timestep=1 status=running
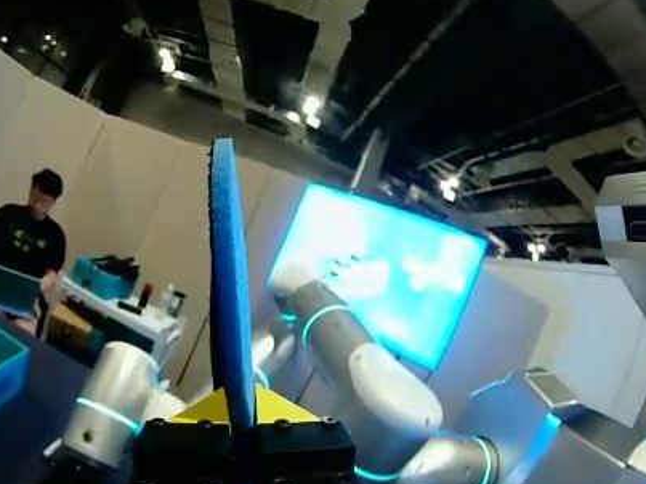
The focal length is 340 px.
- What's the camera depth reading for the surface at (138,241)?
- 2.29m
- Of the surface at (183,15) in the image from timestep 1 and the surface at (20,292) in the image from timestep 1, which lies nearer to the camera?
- the surface at (20,292) in the image from timestep 1
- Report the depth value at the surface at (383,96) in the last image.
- 4.81m
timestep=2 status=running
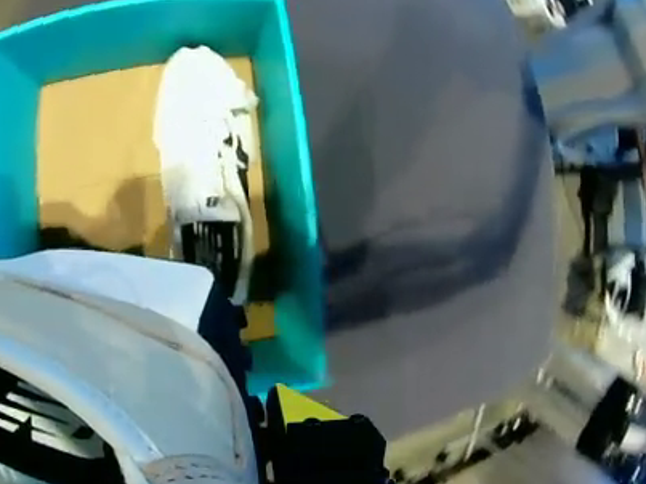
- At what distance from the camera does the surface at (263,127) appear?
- 0.37m
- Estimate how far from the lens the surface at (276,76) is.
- 0.30m
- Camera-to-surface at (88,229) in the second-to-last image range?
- 2.27m
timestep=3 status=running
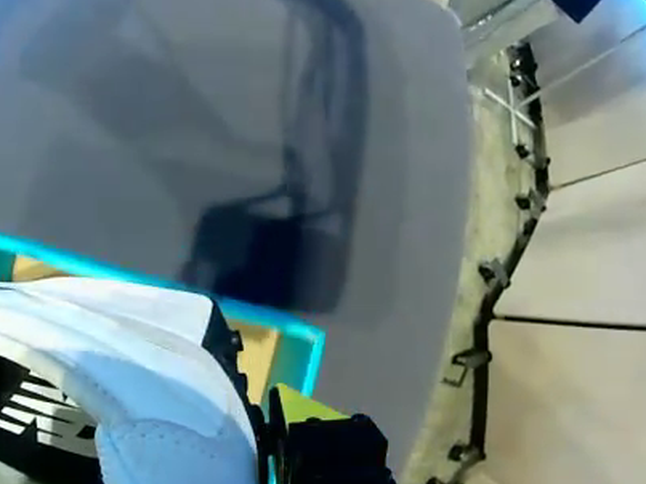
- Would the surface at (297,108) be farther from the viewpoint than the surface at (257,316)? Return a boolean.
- true
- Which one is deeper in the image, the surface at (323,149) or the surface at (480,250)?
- the surface at (480,250)
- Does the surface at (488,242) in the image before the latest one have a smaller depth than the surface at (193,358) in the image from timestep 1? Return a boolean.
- true
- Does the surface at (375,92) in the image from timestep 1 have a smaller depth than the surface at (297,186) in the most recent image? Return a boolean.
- false
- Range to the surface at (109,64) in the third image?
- 0.37m
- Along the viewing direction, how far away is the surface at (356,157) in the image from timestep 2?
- 0.44m
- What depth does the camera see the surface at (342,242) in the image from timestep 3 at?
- 0.42m
